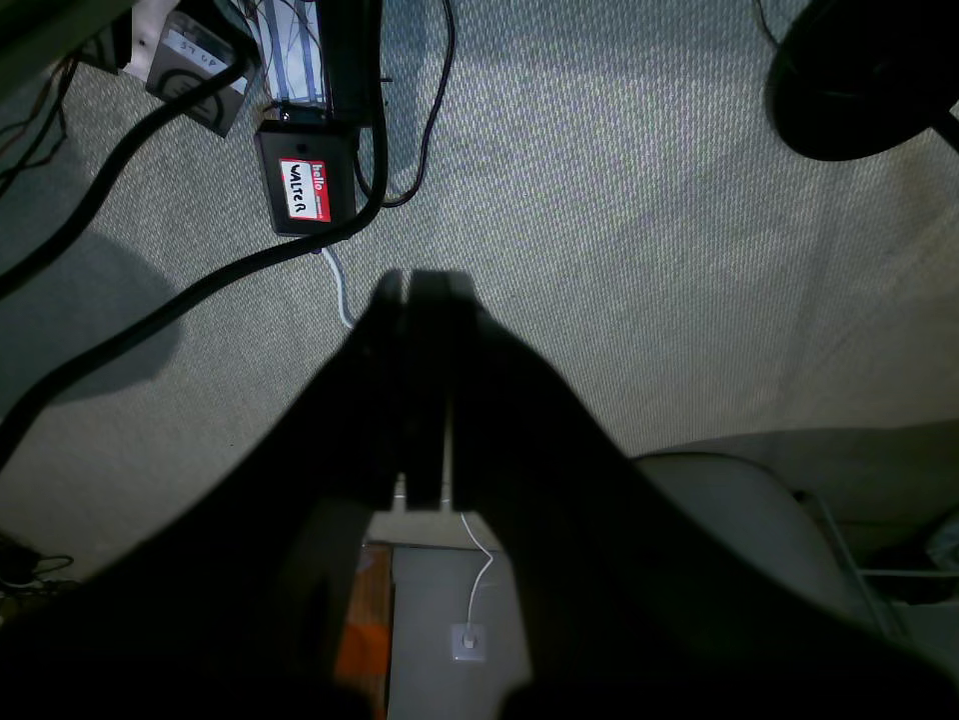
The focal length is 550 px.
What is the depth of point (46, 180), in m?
0.75
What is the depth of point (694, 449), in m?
1.19
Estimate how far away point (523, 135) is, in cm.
66.4
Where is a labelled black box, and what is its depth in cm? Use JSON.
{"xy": [305, 188], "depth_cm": 59.9}
